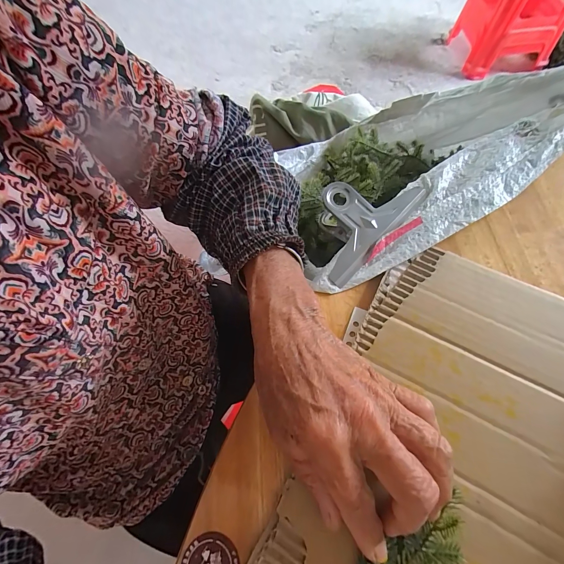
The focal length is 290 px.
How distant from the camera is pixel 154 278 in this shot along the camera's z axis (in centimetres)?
26.1

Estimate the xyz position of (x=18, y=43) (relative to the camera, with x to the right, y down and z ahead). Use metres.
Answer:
(-0.119, -0.108, 0.132)

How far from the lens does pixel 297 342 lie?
18.0 centimetres

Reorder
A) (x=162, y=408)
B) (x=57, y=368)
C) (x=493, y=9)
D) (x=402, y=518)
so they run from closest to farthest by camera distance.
(x=402, y=518) < (x=57, y=368) < (x=162, y=408) < (x=493, y=9)

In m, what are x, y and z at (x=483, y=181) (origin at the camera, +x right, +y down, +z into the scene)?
(0.180, -0.089, 0.262)

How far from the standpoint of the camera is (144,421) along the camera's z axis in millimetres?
325

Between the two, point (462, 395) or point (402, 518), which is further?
point (462, 395)

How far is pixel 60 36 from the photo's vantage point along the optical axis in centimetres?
14.5

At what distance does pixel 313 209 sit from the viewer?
1.219ft

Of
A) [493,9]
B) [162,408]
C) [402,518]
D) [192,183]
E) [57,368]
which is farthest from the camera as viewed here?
[493,9]

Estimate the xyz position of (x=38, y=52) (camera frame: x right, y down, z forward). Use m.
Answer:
(-0.118, -0.111, 0.142)

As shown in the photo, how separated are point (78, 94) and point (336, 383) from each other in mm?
214

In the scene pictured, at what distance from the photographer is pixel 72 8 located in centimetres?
15.2

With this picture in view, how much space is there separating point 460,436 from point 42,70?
313 mm

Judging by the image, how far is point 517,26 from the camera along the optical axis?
1.23m

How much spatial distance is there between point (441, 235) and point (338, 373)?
0.517 ft

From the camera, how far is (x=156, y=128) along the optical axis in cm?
21.0

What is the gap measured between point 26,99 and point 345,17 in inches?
87.06

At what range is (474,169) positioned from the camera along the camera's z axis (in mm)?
278

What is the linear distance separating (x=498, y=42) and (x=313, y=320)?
5.916ft

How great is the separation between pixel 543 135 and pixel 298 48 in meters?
1.62

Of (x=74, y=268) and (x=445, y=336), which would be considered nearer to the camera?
(x=74, y=268)
